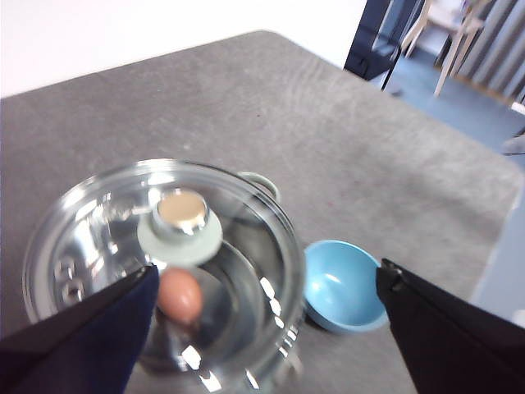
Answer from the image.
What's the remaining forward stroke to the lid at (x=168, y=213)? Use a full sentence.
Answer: The forward distance from the fingertips along the gripper's axis to the lid is 16.3 cm.
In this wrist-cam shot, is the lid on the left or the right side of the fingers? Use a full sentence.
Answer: To center on the lid, the arm must translate left.
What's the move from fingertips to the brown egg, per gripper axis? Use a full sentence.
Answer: The displacement from the fingertips to the brown egg in the end-effector frame is 8.9 cm left, 15.4 cm down and 19.5 cm forward.
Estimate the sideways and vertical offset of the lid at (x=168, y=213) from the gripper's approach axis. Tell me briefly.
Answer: Move 8.1 cm left and 4.6 cm down.
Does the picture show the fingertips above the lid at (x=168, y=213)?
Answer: No.
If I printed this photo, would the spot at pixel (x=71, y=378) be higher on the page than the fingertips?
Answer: No.
